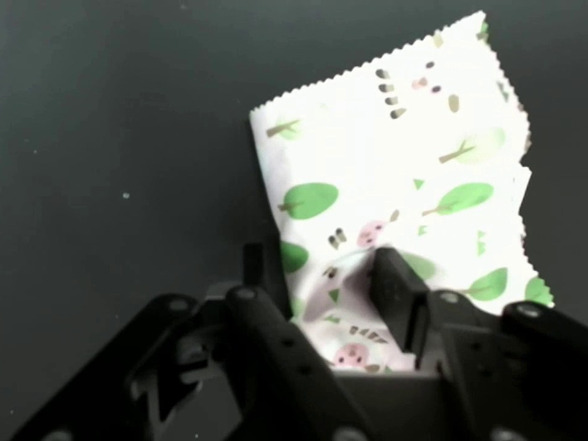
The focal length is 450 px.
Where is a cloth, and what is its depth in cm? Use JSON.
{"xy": [394, 143], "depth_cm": 15.9}
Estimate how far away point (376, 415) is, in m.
0.085
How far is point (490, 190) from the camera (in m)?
0.163
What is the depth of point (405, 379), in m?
0.096
